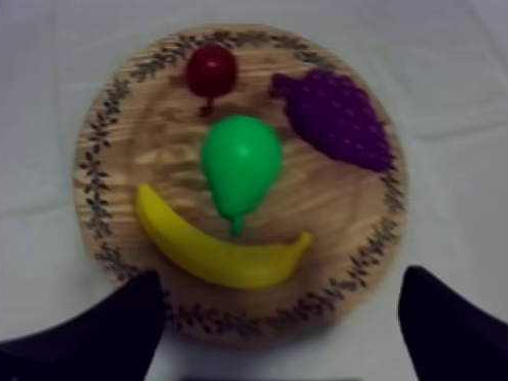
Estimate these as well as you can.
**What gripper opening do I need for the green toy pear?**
My estimate is 2.4 inches.

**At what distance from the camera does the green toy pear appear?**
The depth is 11.5 inches.

